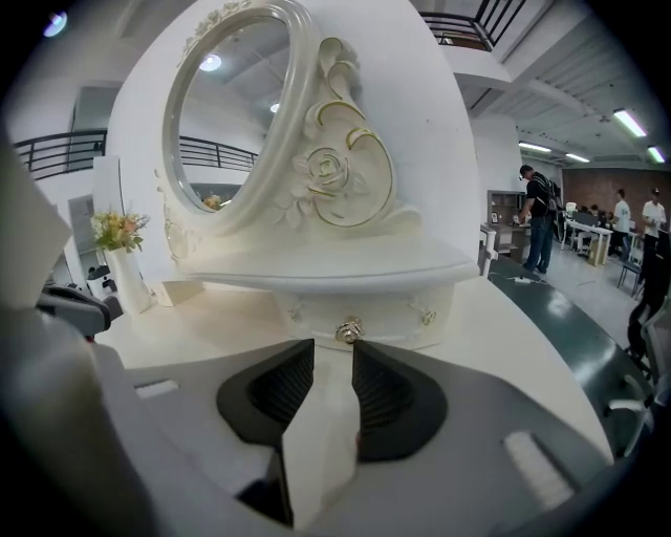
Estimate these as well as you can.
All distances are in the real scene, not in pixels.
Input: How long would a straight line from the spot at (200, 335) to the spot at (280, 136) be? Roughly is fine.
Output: Around 0.32 metres.
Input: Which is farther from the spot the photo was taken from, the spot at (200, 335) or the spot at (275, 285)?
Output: The spot at (200, 335) sits farther back.
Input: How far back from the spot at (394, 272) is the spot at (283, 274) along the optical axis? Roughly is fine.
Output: 0.03 metres more distance.
